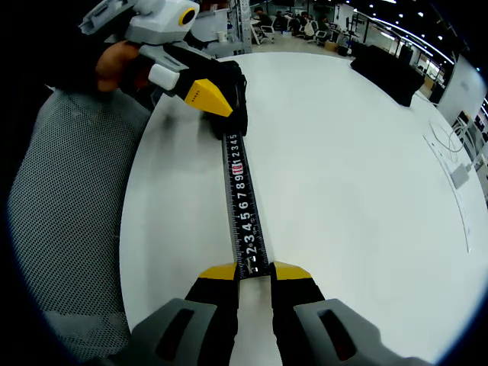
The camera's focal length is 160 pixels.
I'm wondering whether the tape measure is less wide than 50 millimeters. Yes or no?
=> Yes.
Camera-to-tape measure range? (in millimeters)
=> It's about 127 millimeters away.
